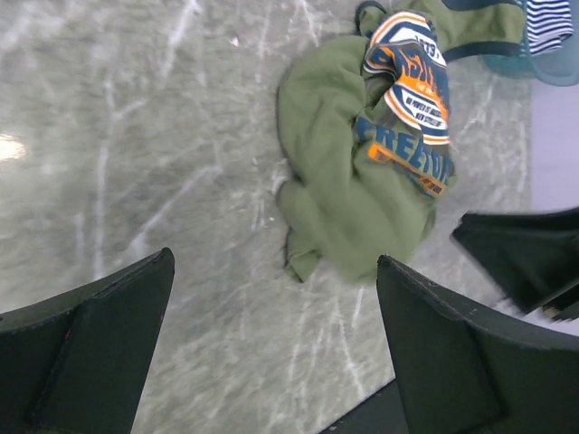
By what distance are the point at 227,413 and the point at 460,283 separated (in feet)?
1.314

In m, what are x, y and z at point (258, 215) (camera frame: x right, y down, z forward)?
(-0.028, -0.003, 0.328)

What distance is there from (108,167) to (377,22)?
0.980 ft

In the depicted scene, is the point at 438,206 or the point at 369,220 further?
the point at 438,206

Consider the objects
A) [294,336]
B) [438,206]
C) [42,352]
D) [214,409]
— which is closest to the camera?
[42,352]

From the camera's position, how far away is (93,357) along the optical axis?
0.090 meters

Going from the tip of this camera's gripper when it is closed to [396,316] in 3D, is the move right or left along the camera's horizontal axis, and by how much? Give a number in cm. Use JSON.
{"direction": "right", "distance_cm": 4.4}

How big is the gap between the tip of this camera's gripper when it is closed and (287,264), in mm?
205

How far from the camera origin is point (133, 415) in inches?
4.50

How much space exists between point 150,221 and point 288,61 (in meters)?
0.194

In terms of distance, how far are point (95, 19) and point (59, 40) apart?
2.9cm

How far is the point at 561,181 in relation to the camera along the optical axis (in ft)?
2.138

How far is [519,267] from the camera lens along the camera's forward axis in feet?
0.883

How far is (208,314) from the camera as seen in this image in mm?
308

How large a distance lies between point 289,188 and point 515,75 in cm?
51.9

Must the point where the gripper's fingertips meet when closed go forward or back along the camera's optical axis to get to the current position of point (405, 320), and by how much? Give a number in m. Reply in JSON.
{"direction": "back", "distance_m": 0.036}

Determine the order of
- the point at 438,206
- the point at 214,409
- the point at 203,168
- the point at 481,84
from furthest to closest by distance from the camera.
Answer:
the point at 481,84 → the point at 438,206 → the point at 214,409 → the point at 203,168

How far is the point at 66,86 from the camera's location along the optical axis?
9.19 inches

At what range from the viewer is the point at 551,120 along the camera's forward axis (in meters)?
0.643

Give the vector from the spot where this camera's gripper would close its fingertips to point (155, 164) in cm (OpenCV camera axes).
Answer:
(-9.6, -6.0, 12.1)

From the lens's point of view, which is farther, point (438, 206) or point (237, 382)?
point (438, 206)

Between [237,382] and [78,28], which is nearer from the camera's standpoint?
[78,28]

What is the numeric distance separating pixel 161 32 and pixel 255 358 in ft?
0.960

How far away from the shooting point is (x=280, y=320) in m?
0.354

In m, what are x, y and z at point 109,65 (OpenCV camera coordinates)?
(-0.126, -0.108, 0.247)

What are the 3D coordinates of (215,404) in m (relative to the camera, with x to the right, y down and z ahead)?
(-0.066, 0.168, 0.319)

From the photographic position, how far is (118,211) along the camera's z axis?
25.9 cm
